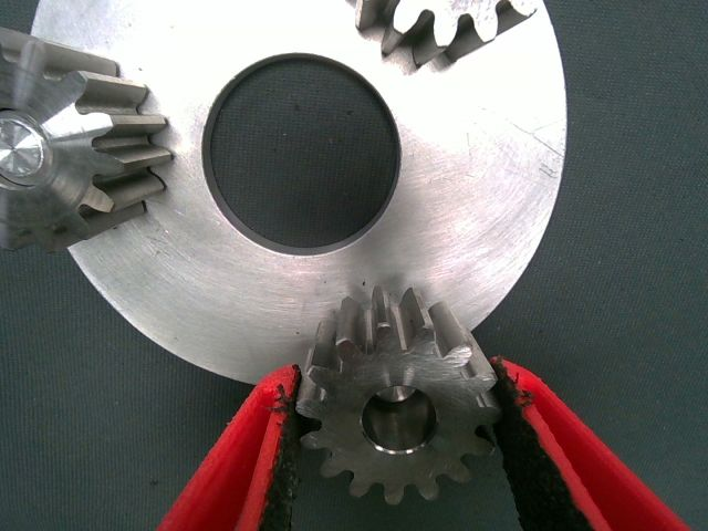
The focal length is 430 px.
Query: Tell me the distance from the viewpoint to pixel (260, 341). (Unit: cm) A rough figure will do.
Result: 13
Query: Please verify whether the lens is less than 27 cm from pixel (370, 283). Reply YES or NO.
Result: YES
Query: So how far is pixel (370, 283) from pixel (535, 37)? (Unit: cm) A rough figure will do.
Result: 8
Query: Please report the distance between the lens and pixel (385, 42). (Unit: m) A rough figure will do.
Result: 0.10
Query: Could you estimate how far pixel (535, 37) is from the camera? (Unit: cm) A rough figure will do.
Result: 10
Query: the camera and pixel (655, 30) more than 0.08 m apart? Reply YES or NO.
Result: YES
